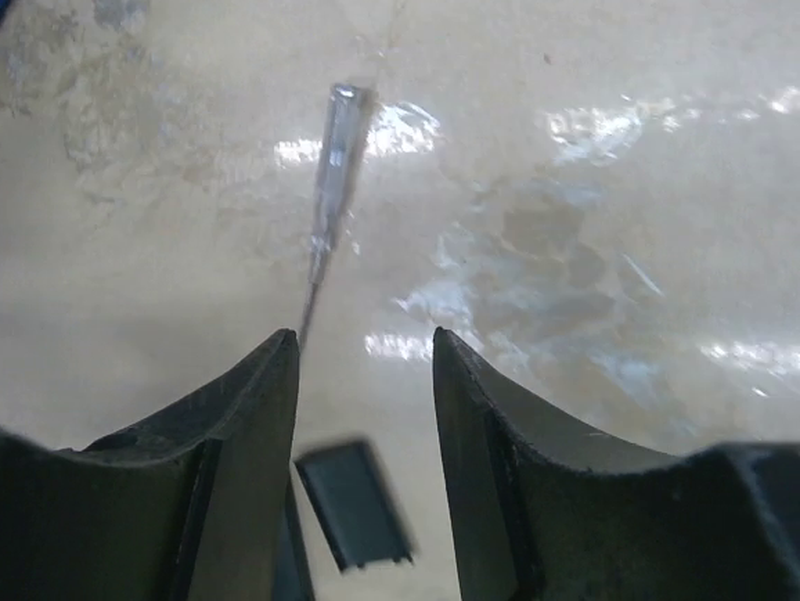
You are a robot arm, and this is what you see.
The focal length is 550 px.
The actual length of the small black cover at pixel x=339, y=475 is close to 60 mm.
